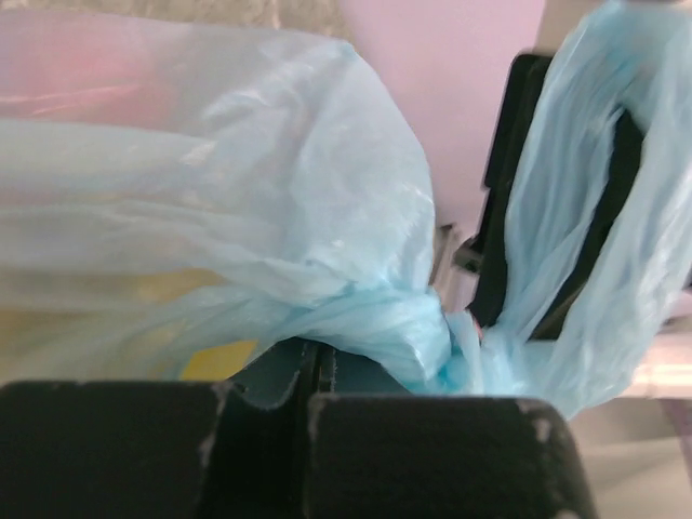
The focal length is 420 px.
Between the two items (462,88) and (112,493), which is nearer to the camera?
(112,493)

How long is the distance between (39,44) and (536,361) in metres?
0.276

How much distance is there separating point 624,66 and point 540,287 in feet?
0.212

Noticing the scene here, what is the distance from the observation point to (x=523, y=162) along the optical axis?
13.0 centimetres

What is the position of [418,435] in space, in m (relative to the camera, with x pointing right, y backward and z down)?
(0.006, -0.032, 0.013)

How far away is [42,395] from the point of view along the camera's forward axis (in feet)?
0.110

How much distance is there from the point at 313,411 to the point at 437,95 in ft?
2.087

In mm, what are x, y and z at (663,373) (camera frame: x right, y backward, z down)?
(288, -378, 101)

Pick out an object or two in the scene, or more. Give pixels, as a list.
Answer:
- fake fruits (222, 359)

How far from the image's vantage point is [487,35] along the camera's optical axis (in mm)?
538

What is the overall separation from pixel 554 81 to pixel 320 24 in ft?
1.397

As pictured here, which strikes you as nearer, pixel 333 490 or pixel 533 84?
pixel 333 490

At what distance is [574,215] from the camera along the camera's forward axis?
126 millimetres

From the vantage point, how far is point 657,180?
109 mm

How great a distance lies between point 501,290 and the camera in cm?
13.5

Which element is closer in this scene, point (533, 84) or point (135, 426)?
point (135, 426)

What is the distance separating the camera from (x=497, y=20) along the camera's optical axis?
523mm

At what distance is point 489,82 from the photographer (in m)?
0.569
